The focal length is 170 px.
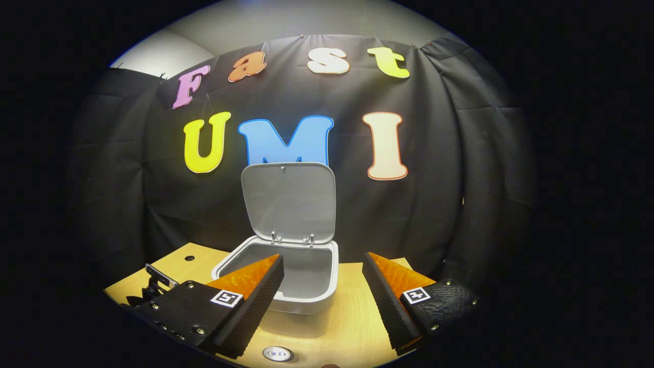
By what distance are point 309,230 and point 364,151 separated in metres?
0.449

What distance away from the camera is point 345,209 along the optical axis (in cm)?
70.7

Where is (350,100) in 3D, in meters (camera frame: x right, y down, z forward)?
(0.114, -0.432, 0.624)

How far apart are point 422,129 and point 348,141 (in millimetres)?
398

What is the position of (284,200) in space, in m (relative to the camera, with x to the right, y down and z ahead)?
(-0.091, 0.035, 0.374)

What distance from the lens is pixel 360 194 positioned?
2.296 ft

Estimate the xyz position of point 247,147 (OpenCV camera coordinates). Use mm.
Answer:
(-342, -198, 655)

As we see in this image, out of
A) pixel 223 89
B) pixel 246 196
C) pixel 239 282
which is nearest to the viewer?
pixel 239 282

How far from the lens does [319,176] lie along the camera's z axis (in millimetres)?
354

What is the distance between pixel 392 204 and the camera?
2.350 feet

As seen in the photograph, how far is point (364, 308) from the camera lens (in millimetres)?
400

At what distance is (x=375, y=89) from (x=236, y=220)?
3.189ft

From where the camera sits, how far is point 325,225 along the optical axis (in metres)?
0.382

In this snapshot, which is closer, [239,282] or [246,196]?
[239,282]

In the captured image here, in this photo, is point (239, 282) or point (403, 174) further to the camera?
point (403, 174)

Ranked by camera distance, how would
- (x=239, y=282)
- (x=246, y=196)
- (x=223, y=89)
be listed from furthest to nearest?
1. (x=223, y=89)
2. (x=246, y=196)
3. (x=239, y=282)

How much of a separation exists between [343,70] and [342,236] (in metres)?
0.911

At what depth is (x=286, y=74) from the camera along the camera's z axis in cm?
59.6

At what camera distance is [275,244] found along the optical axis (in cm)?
38.8

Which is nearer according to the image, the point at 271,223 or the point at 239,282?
the point at 239,282

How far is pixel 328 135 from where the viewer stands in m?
0.641

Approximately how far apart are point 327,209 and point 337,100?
1.800 feet

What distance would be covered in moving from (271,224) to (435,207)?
2.572 feet
